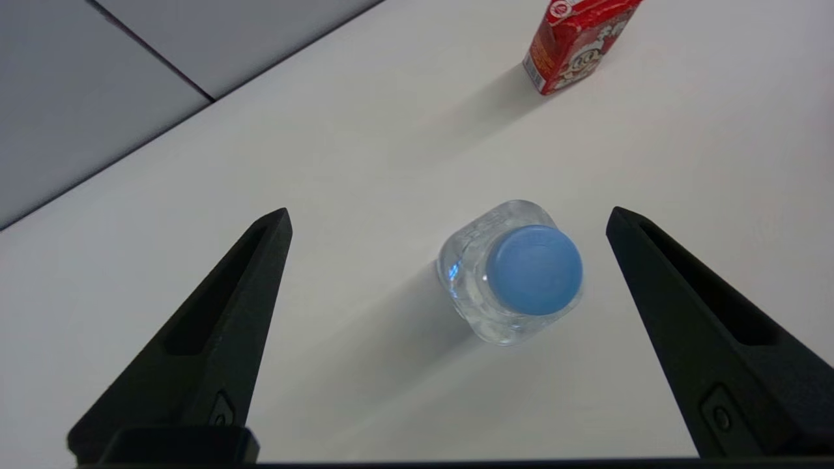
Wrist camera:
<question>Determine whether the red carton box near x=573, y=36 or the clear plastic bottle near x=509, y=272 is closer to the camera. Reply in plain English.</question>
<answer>It looks like the clear plastic bottle is nearer.</answer>
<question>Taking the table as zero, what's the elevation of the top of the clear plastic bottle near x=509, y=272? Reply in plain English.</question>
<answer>It reaches 174mm.</answer>
